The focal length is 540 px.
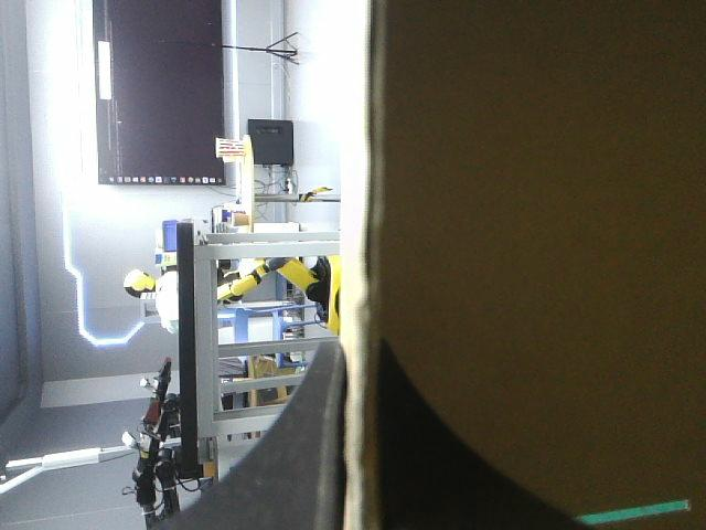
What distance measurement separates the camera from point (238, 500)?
6.4 cm

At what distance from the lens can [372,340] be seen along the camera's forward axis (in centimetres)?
10.4

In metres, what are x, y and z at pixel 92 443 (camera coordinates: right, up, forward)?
(-1.971, -1.582, 4.237)

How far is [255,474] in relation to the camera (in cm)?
7.0

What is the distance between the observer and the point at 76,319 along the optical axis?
4.860 meters

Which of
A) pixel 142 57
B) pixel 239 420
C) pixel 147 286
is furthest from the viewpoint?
pixel 142 57

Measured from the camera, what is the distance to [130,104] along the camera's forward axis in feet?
15.136

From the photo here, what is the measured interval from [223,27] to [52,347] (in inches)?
125.10

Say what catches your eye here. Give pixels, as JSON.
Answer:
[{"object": "board", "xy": [530, 221]}]

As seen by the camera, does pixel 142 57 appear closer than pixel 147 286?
No

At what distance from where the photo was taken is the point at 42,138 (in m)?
4.551

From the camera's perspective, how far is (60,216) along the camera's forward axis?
15.360 feet

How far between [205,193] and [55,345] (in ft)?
6.114

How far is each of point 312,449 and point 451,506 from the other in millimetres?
22

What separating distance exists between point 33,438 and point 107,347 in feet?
3.069

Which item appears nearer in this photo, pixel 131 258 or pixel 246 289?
pixel 246 289

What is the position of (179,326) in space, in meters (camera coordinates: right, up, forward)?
(-0.486, -0.254, 1.572)

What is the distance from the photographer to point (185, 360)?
1.585 metres
